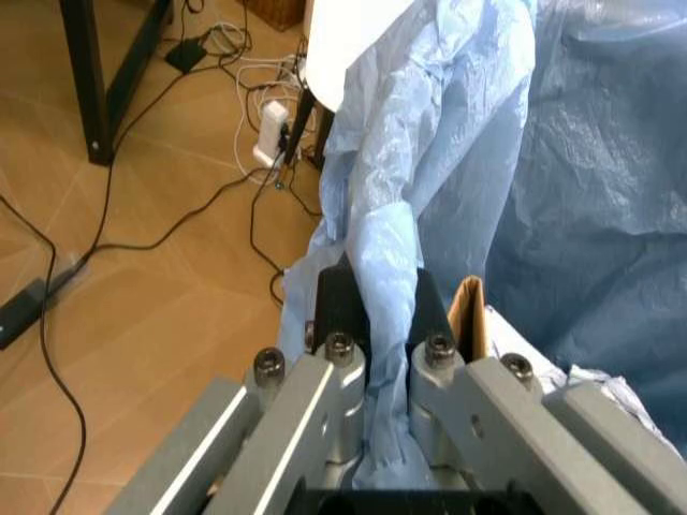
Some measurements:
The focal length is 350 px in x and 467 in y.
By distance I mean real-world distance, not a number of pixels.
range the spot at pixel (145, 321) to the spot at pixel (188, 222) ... 27.2 centimeters
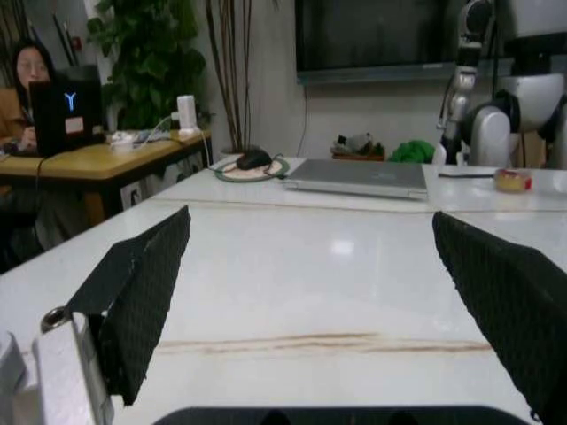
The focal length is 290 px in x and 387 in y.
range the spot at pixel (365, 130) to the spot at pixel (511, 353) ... 252.2 centimeters
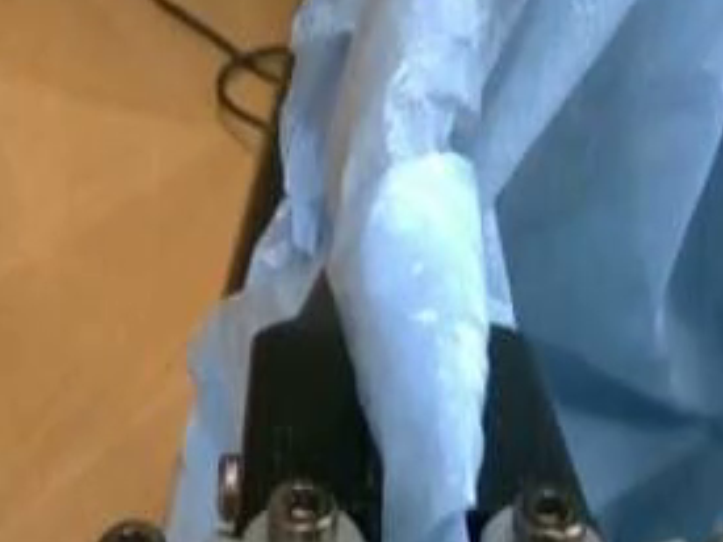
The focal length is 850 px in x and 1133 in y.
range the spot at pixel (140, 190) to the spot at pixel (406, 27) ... 64.7 centimeters
